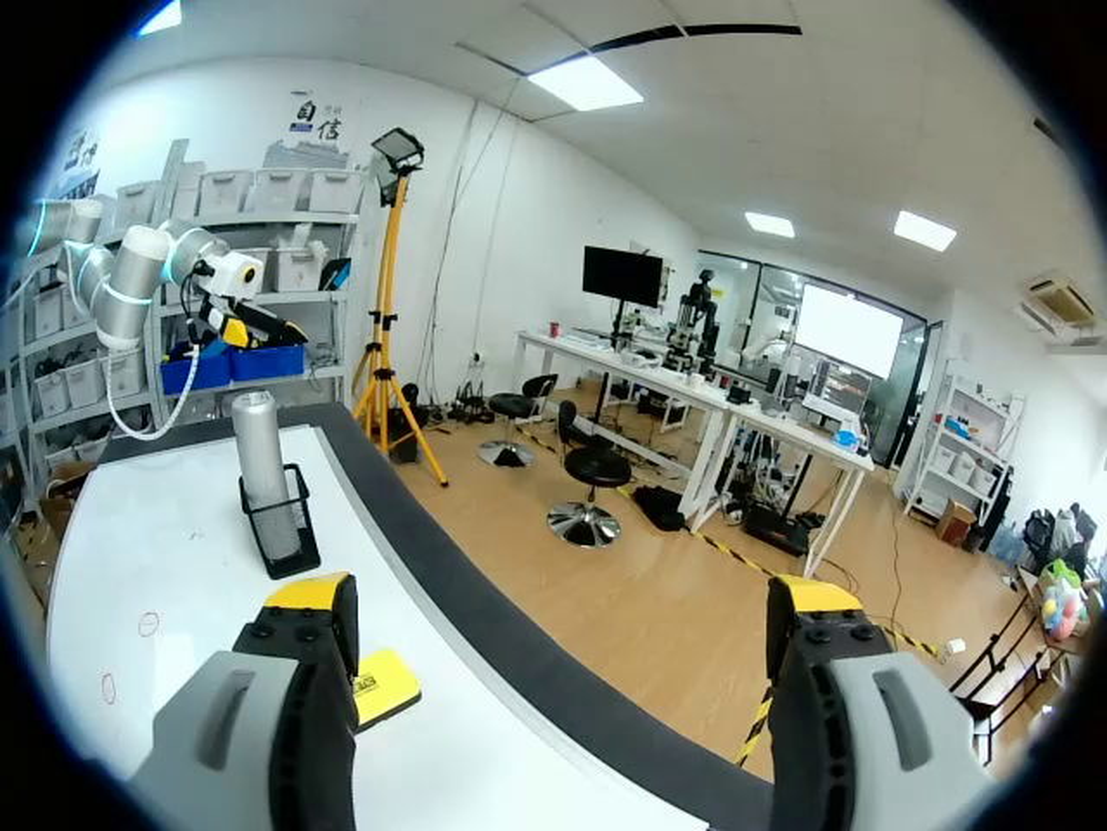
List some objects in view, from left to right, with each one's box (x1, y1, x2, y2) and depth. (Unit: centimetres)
- silver cylinder: [232, 390, 299, 561], 27.5 cm
- white storage box: [275, 248, 325, 293], 135.1 cm
- white storage box: [308, 170, 363, 213], 129.3 cm
- yellow tripod: [351, 171, 448, 486], 190.0 cm
- black stool: [477, 374, 557, 467], 229.2 cm
- black monitor: [583, 246, 662, 306], 236.6 cm
- white projection screen: [794, 284, 903, 379], 137.0 cm

